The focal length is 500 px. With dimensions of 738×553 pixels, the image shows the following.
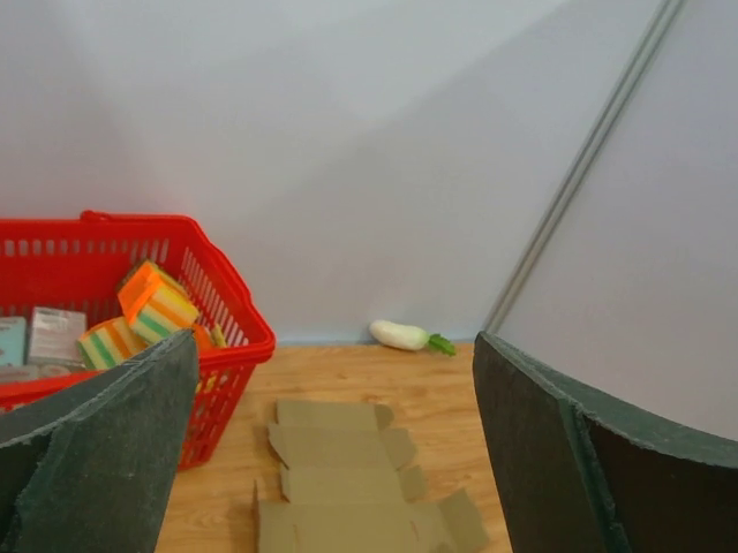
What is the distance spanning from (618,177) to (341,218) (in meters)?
0.55

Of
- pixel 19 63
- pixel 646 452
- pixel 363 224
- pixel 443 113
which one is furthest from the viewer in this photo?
pixel 363 224

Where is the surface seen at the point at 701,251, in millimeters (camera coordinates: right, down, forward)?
(554, -41, 862)

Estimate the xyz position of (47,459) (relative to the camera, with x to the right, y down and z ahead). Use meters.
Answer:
(-0.046, 0.026, 0.068)

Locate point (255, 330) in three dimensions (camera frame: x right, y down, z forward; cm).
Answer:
(-13.7, 6.4, 59.2)

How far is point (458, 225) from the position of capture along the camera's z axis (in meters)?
1.02

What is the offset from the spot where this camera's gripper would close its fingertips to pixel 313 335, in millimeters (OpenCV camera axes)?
(-105, 102, 863)

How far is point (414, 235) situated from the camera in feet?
3.23

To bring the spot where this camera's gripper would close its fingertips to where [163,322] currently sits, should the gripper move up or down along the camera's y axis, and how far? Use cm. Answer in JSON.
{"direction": "down", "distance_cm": 4.1}

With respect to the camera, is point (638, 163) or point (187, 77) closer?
point (187, 77)

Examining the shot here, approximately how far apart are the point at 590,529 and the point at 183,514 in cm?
64.4

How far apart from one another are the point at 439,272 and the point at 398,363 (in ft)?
0.69

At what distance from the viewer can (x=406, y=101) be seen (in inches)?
32.11

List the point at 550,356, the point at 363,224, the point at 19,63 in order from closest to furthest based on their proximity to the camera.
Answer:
the point at 19,63 → the point at 363,224 → the point at 550,356

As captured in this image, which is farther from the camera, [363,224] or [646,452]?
[363,224]

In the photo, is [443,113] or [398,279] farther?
[398,279]

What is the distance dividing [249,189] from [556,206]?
2.180 ft

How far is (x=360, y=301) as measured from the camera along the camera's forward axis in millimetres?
1017

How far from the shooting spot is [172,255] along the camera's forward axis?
0.76 meters

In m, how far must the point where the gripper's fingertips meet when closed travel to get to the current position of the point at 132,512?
0.07

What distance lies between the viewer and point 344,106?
0.78m

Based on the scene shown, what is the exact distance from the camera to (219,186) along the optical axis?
0.76 m

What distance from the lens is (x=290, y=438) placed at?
76.9 centimetres

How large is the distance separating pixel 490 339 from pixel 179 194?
2.284ft

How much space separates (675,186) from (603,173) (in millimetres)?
143

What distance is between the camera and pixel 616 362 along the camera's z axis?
3.197 ft

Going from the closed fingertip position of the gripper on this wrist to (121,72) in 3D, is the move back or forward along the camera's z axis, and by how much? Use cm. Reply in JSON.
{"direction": "forward", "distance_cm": 47.1}
